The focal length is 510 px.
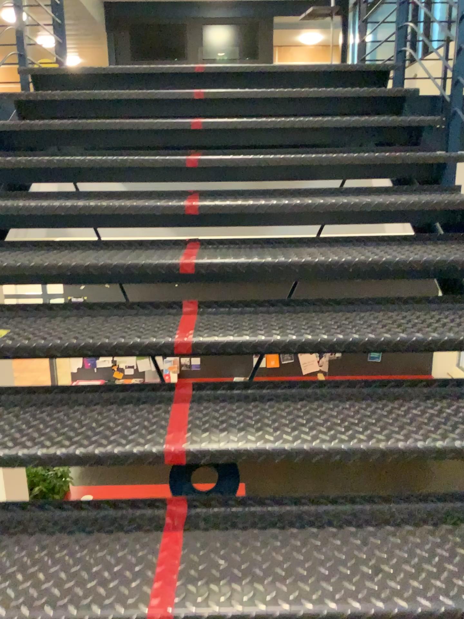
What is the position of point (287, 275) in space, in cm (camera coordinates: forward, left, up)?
(175, -19, 9)

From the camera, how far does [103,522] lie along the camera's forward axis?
1183mm

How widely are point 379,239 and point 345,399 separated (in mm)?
759

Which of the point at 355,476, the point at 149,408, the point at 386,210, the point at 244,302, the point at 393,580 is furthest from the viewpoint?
the point at 386,210

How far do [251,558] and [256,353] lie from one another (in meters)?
0.55

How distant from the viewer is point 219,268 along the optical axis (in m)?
1.70

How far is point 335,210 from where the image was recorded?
6.88ft

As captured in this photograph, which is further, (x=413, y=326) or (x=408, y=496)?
(x=413, y=326)

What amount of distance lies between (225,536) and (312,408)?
16.0 inches

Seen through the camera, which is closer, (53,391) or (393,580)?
(393,580)

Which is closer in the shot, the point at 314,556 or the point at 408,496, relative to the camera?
the point at 314,556

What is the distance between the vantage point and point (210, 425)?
1.29m

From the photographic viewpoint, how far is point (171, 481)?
1.25m

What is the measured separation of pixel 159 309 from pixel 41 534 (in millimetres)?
763

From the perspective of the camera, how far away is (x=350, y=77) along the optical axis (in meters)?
2.79

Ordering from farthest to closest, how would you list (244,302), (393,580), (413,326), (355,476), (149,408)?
(244,302) → (413,326) → (149,408) → (355,476) → (393,580)

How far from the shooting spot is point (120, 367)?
4.68ft

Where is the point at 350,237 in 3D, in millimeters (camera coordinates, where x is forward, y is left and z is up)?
(1967, -459, 252)

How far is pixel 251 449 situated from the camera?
1192 millimetres

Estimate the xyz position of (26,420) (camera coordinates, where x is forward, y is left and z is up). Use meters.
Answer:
(1.32, 0.53, -0.30)

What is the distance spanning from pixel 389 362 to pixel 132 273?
2.86ft

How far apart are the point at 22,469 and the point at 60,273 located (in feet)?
2.43

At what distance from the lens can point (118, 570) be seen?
104 centimetres
